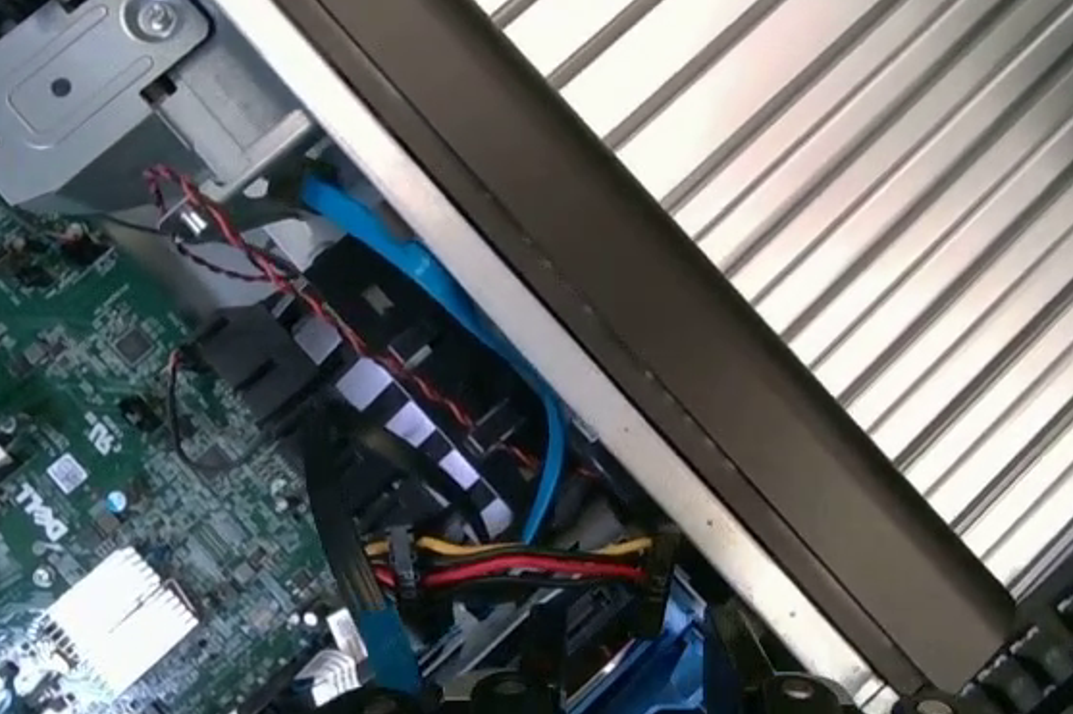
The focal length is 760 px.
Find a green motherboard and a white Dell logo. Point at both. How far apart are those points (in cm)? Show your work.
Green motherboard: at (76, 333), depth: about 31.5 cm
White Dell logo: at (33, 505), depth: about 30.9 cm
Difference in the image plane: about 7.2 cm
Depth difference = 31.5 - 30.9 = 0.6 cm
Total distance = sqrt(difference in the image plane^2 + depth difference^2) = sqrt(7.2^2 + 0.6^2) = 7.2 cm
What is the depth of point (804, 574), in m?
0.17
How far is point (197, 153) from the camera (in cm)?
24.2
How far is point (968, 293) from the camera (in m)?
0.37
